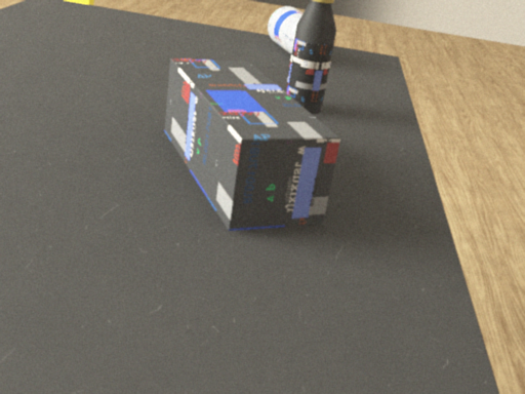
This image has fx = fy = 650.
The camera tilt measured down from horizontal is 26°.
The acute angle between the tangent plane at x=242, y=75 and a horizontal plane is 0°.
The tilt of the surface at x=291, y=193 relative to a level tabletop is 90°.
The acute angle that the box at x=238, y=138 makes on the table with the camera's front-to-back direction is 26°.
